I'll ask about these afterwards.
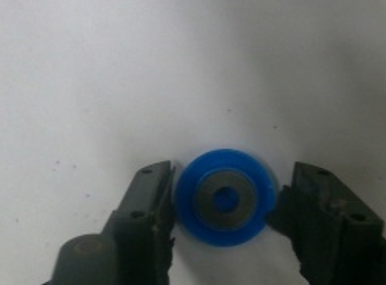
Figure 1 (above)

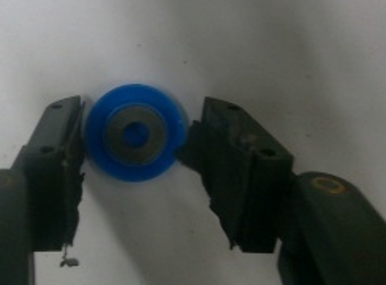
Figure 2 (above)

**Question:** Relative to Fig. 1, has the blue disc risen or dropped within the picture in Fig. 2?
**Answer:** Risen.

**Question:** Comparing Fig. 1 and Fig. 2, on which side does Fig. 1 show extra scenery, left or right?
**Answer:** Left.

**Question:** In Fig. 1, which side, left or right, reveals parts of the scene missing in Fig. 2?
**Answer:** Left.

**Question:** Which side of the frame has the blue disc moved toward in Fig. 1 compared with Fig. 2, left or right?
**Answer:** Right.

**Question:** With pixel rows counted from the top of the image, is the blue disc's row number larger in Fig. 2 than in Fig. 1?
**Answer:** No.

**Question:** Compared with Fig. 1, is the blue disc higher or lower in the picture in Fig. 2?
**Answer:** Higher.

